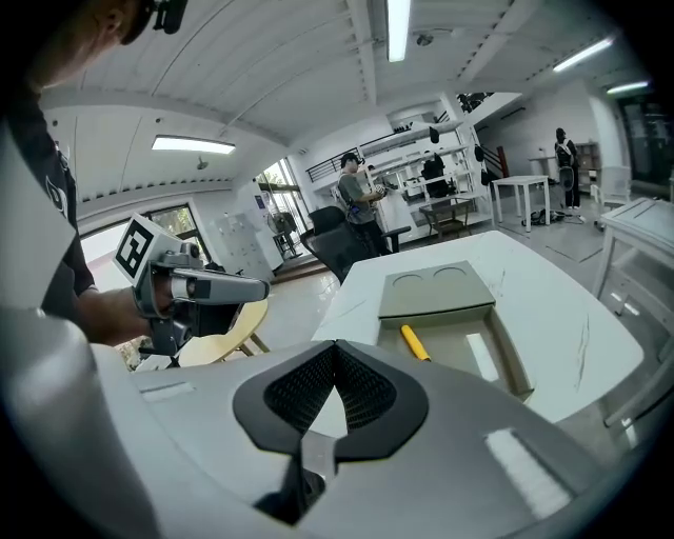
- camera to pixel [439, 234] distance pls
- The camera is 190 cm from pixel [439, 234].
- Give an estimate of the distance between pixel [317, 270] and pixel [340, 138].
- That's roughly 495 cm.
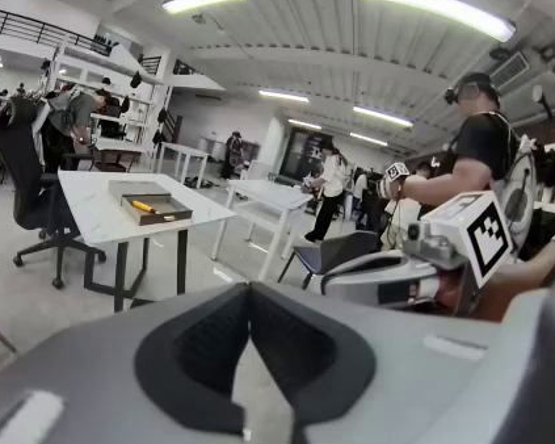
- camera to pixel [218, 11] distance pls
- The camera is 172 cm from pixel [218, 11].
- Give an estimate of the distance between pixel [162, 42] and pixel [332, 104].
- That's roughly 419 cm.
